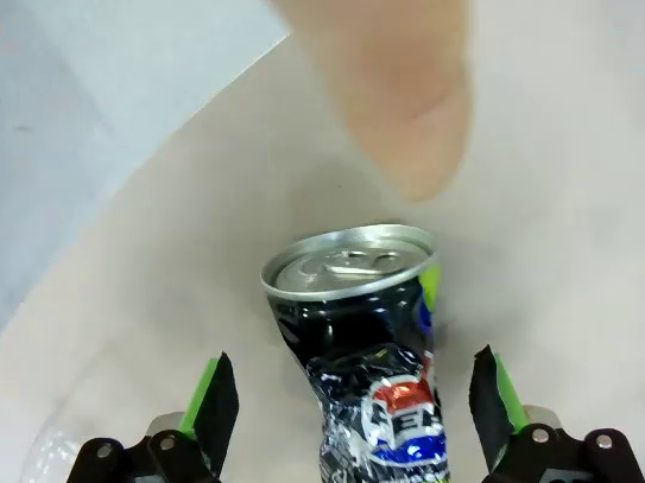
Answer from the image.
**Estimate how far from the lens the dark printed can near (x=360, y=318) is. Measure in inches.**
4.4 in

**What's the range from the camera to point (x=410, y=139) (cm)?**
13.1 cm

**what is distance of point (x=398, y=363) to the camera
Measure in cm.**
11.5 cm

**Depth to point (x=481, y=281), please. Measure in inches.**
5.7 in

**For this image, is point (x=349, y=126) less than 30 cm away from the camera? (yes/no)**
Yes

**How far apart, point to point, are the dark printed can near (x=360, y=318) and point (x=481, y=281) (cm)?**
5.7 cm

